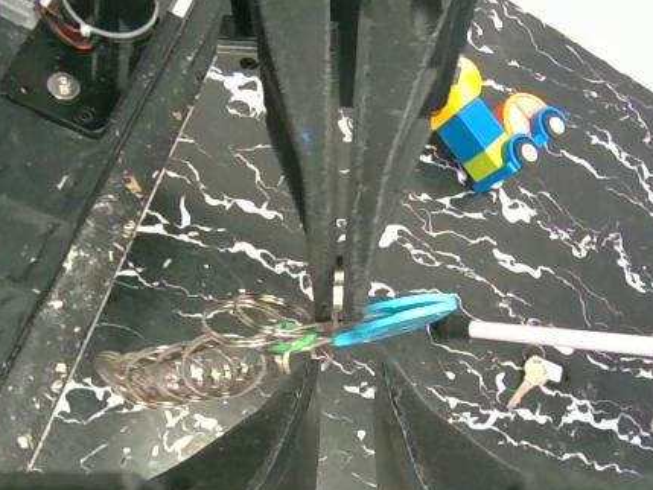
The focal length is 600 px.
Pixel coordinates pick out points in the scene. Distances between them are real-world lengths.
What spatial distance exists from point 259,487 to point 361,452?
1.207ft

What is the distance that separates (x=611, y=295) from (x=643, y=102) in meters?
0.25

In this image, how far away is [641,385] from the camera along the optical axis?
53.3 cm

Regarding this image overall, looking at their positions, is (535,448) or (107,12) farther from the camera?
(535,448)

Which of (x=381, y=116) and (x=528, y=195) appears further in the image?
(x=528, y=195)

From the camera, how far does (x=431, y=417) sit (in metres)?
0.10

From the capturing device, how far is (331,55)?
0.478 ft

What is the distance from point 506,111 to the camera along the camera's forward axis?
51.5cm

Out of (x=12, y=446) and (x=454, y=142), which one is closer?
(x=12, y=446)

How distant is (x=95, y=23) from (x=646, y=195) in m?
0.54

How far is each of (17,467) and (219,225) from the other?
19.9cm

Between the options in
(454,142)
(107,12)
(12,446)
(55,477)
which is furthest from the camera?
(454,142)

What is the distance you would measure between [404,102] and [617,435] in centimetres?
47.6

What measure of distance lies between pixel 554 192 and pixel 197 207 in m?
0.34

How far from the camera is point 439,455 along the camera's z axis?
3.23 inches

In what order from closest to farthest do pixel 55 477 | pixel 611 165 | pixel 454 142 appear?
pixel 55 477
pixel 454 142
pixel 611 165

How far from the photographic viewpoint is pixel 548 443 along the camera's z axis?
0.47 metres

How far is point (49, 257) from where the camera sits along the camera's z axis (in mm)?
391

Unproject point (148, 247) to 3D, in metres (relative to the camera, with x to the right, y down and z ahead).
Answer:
(-0.120, 0.002, 0.411)

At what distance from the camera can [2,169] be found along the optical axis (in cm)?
39.6

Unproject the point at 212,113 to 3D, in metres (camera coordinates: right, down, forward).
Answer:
(-0.086, -0.098, 0.463)

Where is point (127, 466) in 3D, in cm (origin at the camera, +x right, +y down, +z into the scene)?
(-12.2, 13.6, 36.0)

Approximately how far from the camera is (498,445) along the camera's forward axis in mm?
459
